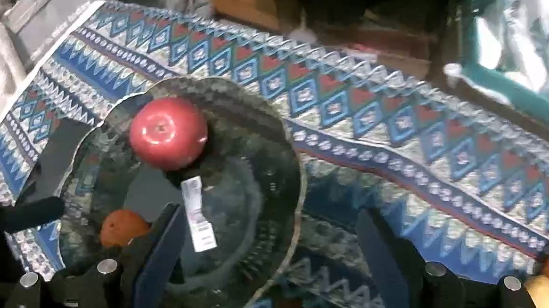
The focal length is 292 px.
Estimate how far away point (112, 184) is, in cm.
29.3
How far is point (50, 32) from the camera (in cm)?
40.7
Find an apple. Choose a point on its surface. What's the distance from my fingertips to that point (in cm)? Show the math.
Where the fingertips would meet: at (272, 216), depth ≈ 12.9 cm
Apple: at (169, 132), depth ≈ 24.6 cm
Forward = object depth − fingertip depth = 24.6 − 12.9 = 11.7 cm
Right of the fingertips ≈ -9.0 cm
Down from the fingertips ≈ -3.9 cm
Straight-line distance = √(forward² + right² + down²) = √(11.7² + (-9.0)² + (-3.9)²) = 15.3 cm
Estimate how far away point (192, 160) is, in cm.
26.7
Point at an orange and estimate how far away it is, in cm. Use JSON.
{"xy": [122, 227], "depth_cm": 22.0}
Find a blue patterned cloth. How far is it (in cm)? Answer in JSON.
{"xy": [400, 132], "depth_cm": 23.9}
